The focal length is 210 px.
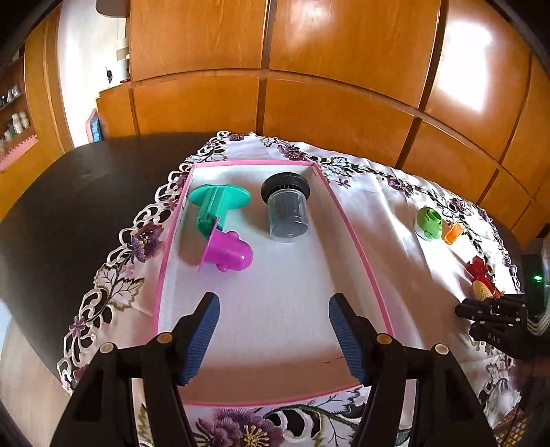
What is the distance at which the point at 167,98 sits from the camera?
0.41m

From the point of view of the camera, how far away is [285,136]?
0.47 meters

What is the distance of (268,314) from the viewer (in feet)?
0.58

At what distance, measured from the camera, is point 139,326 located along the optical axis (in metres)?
0.15

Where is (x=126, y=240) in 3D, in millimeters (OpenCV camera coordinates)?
(-184, 1, 219)

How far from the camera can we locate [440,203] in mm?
364

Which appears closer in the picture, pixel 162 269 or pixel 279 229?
pixel 162 269

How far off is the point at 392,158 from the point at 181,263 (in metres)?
0.54

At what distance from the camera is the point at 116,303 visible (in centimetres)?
16.5

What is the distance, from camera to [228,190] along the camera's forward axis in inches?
9.23

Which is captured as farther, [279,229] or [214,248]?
[279,229]

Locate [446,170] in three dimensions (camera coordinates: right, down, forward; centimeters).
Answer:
(49.7, -20.2, 43.2)

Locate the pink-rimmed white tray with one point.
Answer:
[358, 240]

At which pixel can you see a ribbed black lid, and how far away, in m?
[285,180], 0.227 m

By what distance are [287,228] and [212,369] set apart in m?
0.15

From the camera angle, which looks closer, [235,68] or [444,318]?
[444,318]

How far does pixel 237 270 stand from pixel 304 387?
0.12 meters

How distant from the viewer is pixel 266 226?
0.25 m

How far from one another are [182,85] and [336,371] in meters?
0.61
